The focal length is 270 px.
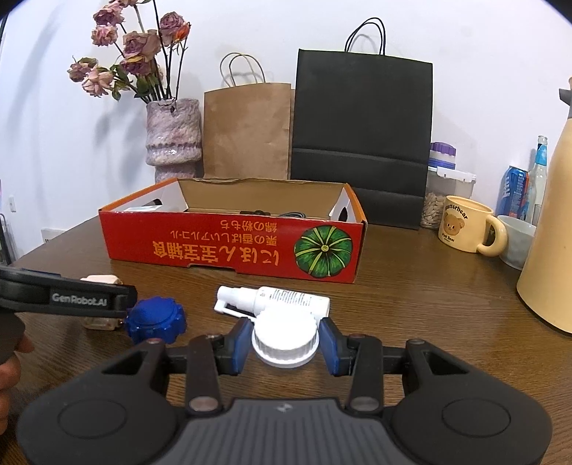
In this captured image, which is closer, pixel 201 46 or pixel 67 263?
pixel 67 263

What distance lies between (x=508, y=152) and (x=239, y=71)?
67.4cm

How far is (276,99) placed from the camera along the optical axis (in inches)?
20.43

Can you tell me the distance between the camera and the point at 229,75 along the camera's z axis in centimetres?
56.9

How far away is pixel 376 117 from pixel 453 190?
19.8 cm

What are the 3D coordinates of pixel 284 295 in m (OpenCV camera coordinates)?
(-0.001, 0.051, 0.218)

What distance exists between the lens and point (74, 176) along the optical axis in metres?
0.769

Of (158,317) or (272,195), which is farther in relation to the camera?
(272,195)

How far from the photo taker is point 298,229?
27.2 cm

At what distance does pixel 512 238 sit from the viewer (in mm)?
329

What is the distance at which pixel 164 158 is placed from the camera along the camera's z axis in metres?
0.534

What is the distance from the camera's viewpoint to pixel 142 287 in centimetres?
26.6

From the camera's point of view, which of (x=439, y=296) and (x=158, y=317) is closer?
(x=158, y=317)

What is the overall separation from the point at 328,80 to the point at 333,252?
0.342m

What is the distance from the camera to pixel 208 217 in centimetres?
27.9

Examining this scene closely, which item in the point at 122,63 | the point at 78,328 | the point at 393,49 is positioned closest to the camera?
the point at 78,328

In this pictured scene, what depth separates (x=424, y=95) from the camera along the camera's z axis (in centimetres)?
40.2

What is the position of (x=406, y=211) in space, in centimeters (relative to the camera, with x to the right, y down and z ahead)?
(22.3, -4.3, 47.5)

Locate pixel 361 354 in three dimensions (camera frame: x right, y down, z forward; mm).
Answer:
(25, 39, 80)

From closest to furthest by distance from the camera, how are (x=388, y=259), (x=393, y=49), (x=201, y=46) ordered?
(x=388, y=259), (x=393, y=49), (x=201, y=46)

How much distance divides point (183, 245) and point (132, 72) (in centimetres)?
41.4

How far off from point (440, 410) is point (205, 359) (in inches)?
2.68

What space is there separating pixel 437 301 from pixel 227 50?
66.5cm
